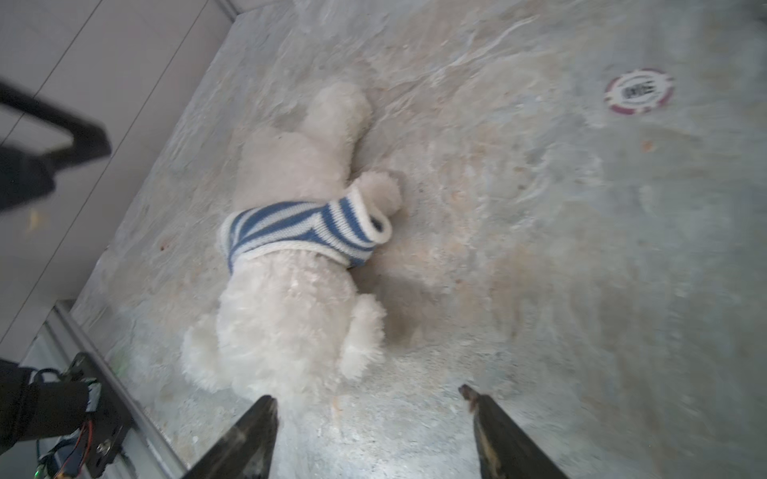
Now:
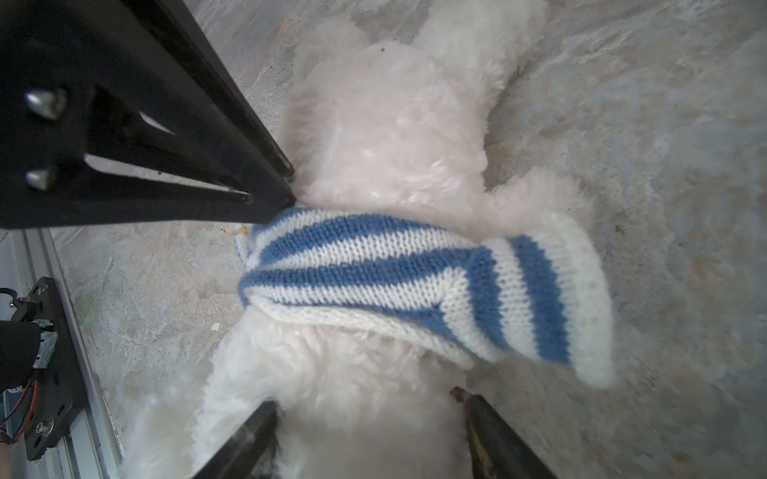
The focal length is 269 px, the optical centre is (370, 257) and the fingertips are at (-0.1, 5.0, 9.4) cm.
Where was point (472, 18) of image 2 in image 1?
[326, 112]
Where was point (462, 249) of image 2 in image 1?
[315, 208]
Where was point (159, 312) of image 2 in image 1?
[178, 338]
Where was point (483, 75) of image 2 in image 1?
[337, 137]
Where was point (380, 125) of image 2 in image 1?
[280, 172]
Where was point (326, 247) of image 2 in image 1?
[265, 219]
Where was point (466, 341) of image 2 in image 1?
[330, 243]
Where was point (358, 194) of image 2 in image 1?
[276, 198]
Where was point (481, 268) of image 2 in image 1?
[326, 210]
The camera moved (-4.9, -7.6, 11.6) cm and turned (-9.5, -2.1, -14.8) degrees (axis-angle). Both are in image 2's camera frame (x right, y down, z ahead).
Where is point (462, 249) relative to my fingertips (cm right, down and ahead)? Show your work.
Same point in image 1: (315, 208)
Lens distortion: small
Without the rotation = (315, 208) rotated by (9.5, 2.1, 14.8) degrees = (343, 149)
Shift in x = 343 - 462 = -119 px
Pixels from centre = 343 - 370 = -27 px
Depth = (focal length × move right - pixels from centre × move ahead) / shift = (269 × (-4.9) - (-27) × 11.6) / (-119) = (-1318.1 - (-313.2)) / (-119) = -1004.9 / (-119) = 8.4 cm
Right of the camera = (x - centre x) × depth / focal length = (462 - 370) × 8.4 / 269 = 2.9 cm
Down from the camera = (y - centre y) × depth / focal length = (249 - 257) × 8.4 / 269 = -0.2 cm
Offset = (right, down, depth) - fingertips = (2.9, -0.2, 8.4) - (-0.1, 5.0, 9.4) = (3.0, -5.2, -1.0) cm
Would the fingertips close on that exact spot? no
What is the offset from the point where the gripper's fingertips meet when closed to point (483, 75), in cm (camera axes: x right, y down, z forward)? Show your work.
Same point in image 1: (337, 137)
Lens distortion: small
Without the rotation = (337, 137) rotated by (9.5, 2.1, 14.8) degrees = (385, 76)
Shift in x = 385 - 483 = -98 px
Pixels from centre = 385 - 370 = 15 px
Depth = (focal length × move right - pixels from centre × move ahead) / shift = (269 × (-4.9) - 15 × 11.6) / (-98) = (-1318.1 - 174) / (-98) = -1492.1 / (-98) = 15.2 cm
Right of the camera ≈ 6.4 cm
Down from the camera ≈ -9.7 cm
Offset = (right, down, depth) - fingertips = (6.4, -9.7, 15.2) - (-0.1, 5.0, 9.4) = (6.5, -14.7, 5.8) cm
Would the fingertips close on that exact spot? no
